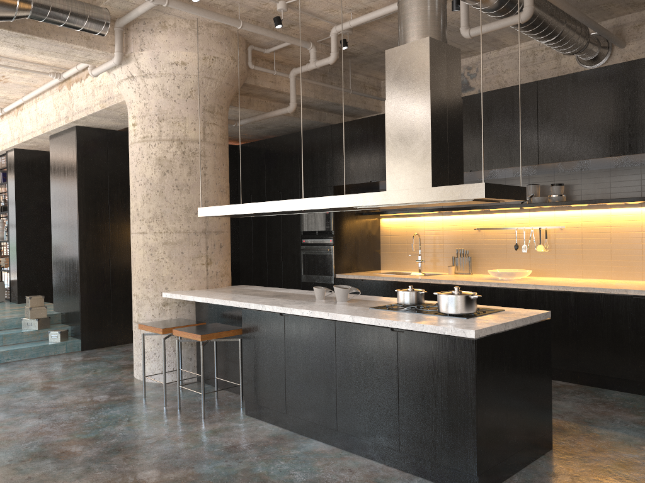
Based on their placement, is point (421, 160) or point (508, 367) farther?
point (421, 160)

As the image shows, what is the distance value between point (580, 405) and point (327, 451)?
2345 mm

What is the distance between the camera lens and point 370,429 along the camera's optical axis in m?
3.68

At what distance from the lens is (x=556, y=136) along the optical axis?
217 inches

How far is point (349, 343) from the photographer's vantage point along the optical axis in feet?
12.5

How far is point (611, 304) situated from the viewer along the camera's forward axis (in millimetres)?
5180

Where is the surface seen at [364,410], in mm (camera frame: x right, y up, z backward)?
(279, -1125, -3714)

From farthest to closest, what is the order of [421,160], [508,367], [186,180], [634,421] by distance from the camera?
[186,180], [634,421], [421,160], [508,367]

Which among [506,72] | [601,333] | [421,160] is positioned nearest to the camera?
[421,160]

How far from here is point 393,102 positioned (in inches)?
152

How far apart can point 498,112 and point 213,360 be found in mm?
3926

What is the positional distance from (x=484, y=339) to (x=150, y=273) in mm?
3752

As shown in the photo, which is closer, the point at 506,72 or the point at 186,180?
the point at 186,180

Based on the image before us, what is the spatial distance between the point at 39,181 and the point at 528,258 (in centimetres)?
785

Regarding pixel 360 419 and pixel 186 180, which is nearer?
pixel 360 419

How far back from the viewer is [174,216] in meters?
5.73

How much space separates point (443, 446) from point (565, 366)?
2.78m

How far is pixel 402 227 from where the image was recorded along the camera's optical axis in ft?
26.7

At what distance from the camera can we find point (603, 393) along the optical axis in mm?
5115

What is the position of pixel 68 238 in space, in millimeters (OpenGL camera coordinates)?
(-3490, 48, -7690)

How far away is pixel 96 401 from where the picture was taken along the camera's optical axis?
515 cm

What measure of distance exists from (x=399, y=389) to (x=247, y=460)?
3.77 ft

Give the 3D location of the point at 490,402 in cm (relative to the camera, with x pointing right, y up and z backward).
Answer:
(97, -94, -323)
